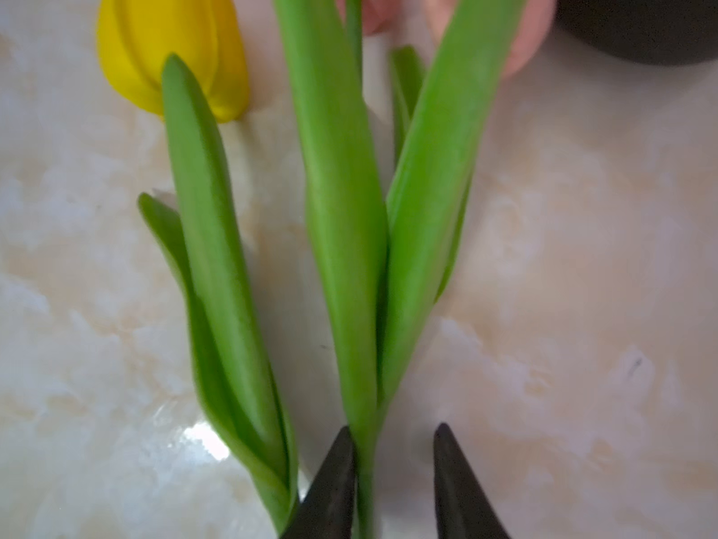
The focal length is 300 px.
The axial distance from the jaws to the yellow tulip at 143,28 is 1.2 inches.
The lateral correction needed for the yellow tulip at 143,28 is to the left.
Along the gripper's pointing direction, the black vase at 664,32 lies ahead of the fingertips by 1.7 inches.
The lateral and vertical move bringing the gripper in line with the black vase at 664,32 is 3.1 inches right and 4.2 inches up.
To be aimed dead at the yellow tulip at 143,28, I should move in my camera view up.
